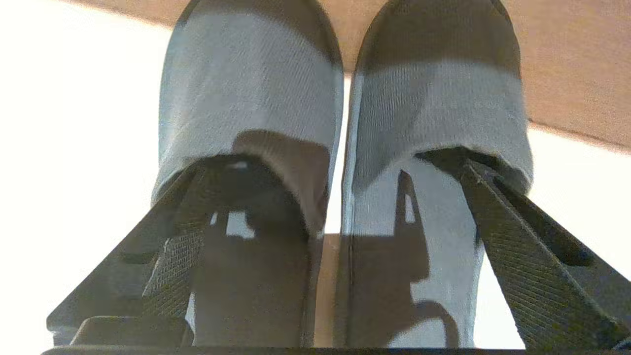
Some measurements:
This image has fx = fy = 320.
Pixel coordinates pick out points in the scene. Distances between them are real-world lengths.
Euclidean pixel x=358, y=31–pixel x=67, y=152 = 0.194 m.
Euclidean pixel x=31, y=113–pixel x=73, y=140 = 0.027 m.
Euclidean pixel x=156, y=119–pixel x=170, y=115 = 0.022 m.
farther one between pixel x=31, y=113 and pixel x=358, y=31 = Pixel x=358, y=31.
